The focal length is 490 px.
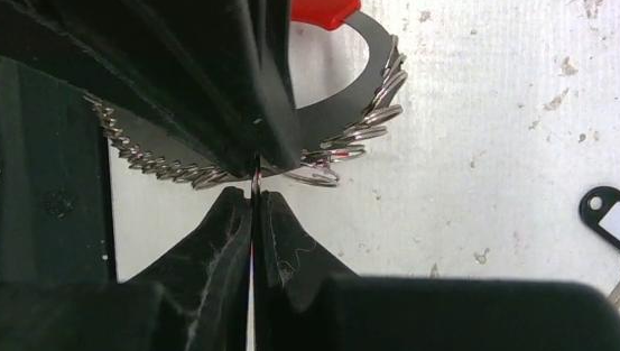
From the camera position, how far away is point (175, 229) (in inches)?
9.39

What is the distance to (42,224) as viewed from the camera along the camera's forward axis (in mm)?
236

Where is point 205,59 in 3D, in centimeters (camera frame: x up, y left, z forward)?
(2.1, 1.9, 8.6)

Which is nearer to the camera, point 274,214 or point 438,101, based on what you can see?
point 274,214

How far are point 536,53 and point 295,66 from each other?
0.109 metres

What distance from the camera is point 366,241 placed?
9.49 inches

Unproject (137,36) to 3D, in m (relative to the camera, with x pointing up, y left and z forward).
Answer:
(0.025, 0.031, 0.084)

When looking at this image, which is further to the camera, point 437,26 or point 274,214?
point 437,26

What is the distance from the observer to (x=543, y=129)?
23.4 centimetres

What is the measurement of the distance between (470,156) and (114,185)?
0.562ft

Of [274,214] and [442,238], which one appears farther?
[442,238]

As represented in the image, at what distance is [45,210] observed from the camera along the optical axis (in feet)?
0.770

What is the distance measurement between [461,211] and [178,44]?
0.188m

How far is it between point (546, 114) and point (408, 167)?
0.067 metres

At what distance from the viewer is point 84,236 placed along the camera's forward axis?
0.238 metres

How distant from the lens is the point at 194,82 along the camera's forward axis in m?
0.100

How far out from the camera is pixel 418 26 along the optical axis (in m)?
0.224
